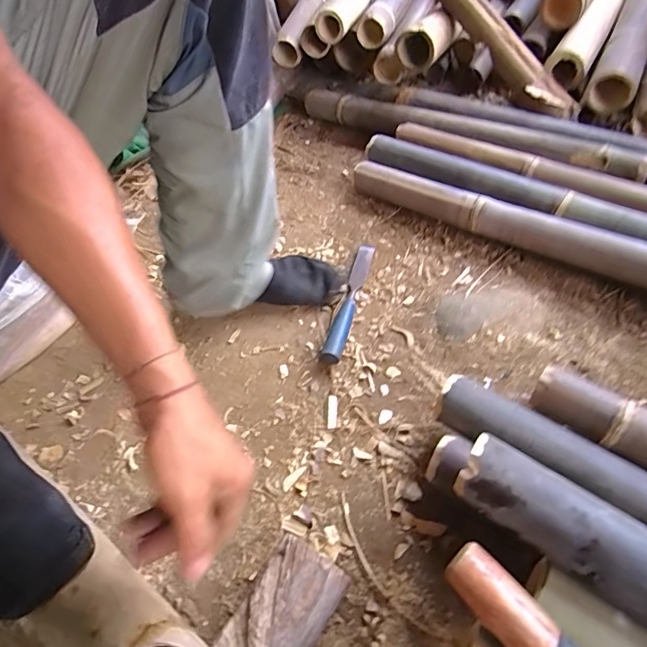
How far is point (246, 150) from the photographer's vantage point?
1.615 ft

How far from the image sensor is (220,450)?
1.045 feet

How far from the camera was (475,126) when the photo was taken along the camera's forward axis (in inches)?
30.82

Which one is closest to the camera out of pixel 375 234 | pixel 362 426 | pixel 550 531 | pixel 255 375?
pixel 550 531

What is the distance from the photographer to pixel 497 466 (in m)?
0.36

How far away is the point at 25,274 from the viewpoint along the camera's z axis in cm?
61.7

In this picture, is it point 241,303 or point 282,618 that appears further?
point 241,303

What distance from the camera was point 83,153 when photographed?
32.3 centimetres

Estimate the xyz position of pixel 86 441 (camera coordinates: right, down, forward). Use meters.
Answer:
(-0.287, 0.143, 0.575)

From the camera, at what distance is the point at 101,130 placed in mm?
397

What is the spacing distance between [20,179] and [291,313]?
15.42 inches

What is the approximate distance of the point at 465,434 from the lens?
0.46 m

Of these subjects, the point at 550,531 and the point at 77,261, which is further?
the point at 550,531

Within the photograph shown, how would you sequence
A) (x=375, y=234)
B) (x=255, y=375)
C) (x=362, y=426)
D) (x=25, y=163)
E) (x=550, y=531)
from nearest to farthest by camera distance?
1. (x=25, y=163)
2. (x=550, y=531)
3. (x=362, y=426)
4. (x=255, y=375)
5. (x=375, y=234)

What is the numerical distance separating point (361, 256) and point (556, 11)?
678 millimetres

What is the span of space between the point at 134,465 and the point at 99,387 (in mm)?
132

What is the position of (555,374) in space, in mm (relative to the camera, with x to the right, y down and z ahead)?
(254, 55, 481)

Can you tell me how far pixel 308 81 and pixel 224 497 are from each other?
39.82 inches

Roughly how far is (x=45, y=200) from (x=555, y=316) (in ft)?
1.92

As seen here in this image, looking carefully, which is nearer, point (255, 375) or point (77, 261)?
point (77, 261)

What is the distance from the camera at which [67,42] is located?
1.152ft

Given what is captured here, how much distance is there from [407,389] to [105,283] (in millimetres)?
374

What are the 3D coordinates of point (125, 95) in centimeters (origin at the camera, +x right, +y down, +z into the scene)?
(-17.0, -19.8, 39.2)
